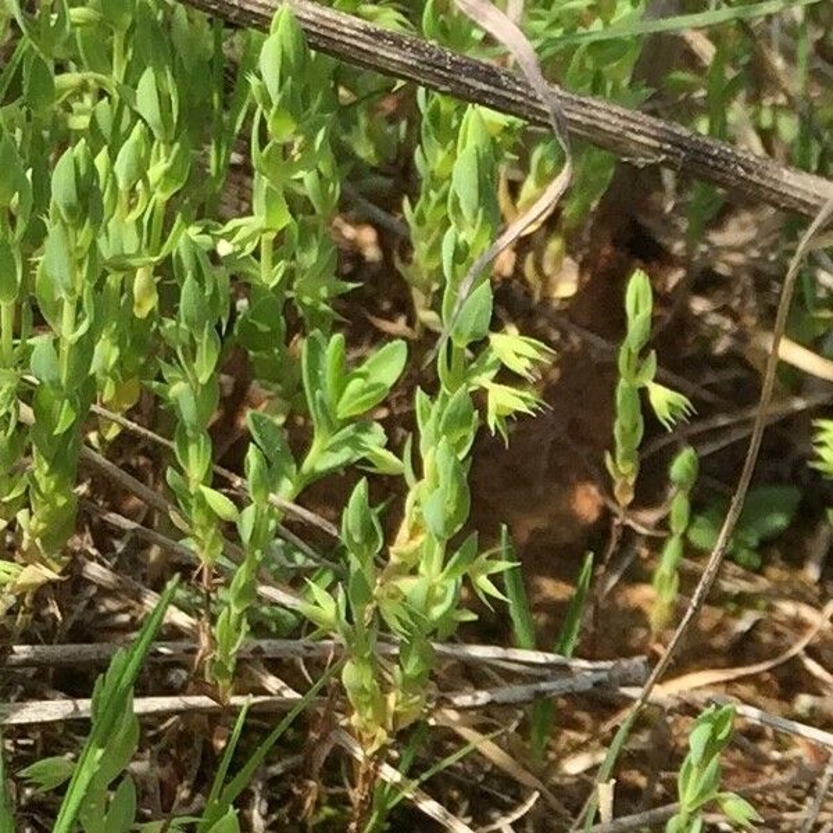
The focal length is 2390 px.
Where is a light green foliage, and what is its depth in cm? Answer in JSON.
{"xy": [289, 204], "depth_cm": 36.5}
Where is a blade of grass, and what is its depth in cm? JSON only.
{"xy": [562, 647], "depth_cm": 35.4}
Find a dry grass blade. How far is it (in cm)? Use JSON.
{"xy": [540, 689], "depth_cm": 34.9}
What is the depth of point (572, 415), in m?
0.407
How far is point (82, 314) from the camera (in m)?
0.318
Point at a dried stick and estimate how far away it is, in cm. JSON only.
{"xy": [311, 651], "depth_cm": 34.1}
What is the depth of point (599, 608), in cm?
38.3
